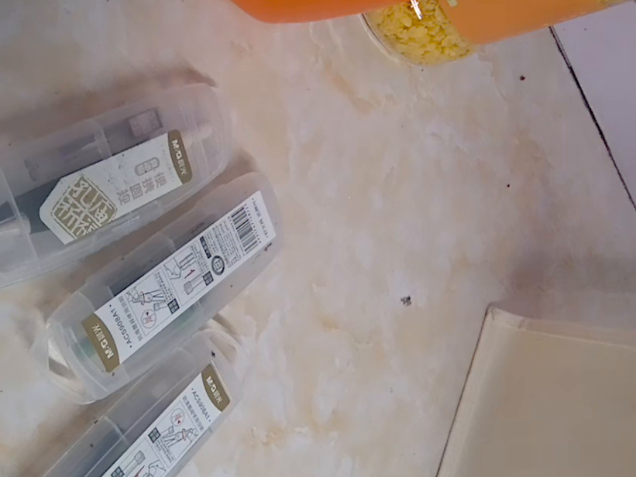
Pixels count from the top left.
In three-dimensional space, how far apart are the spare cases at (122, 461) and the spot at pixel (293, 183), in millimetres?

The distance is about 170 mm.

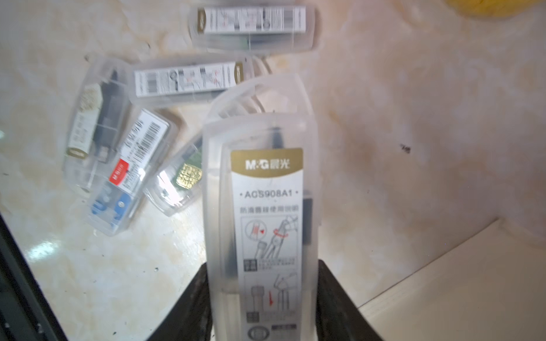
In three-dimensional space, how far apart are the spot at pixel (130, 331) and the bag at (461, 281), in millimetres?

The distance is about 344 mm.

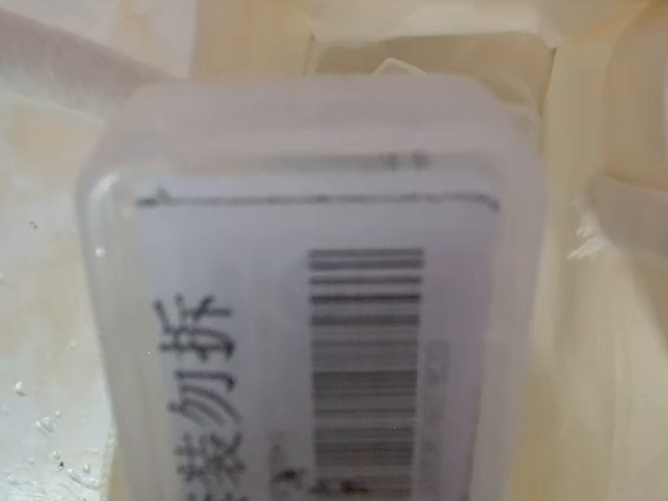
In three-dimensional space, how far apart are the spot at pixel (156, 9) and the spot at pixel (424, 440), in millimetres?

The distance is about 256 mm.

